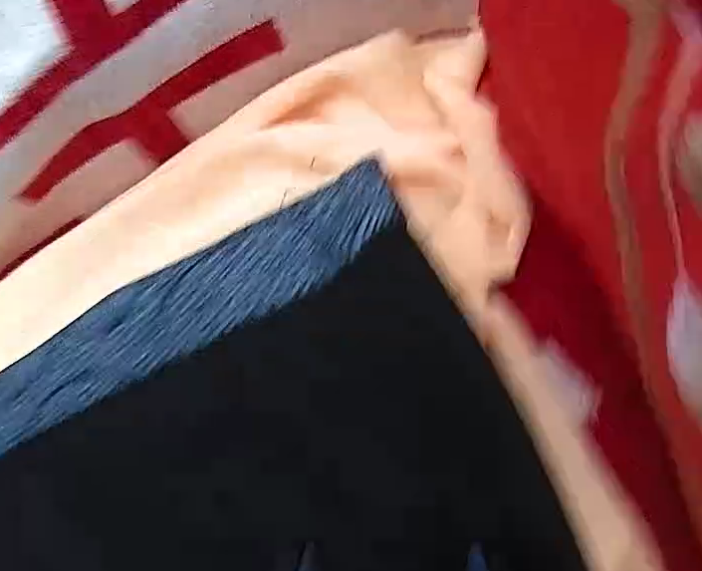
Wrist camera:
Operator: Distance of the point at x=344, y=542 from the lens?
Robot: about 0.14 meters
Operator: please estimate depth for the point at x=240, y=538
Robot: about 0.15 meters
Operator: From this vantage point, how far off is the point at x=501, y=448?
Robot: about 0.14 meters
Operator: Give the depth of the point at x=177, y=244 relative to the camera.
Robot: about 0.20 meters
Operator: Say the depth of the point at x=421, y=208.
Robot: about 0.18 meters
Operator: Guess how far the point at x=269, y=222 is from the lens.
Robot: about 0.19 meters
Operator: So how far away from us is the point at x=85, y=265 in this picture?
Robot: about 0.21 meters
Operator: Please estimate how far the point at x=421, y=208 lies from the point at x=240, y=538.
Robot: about 0.11 meters
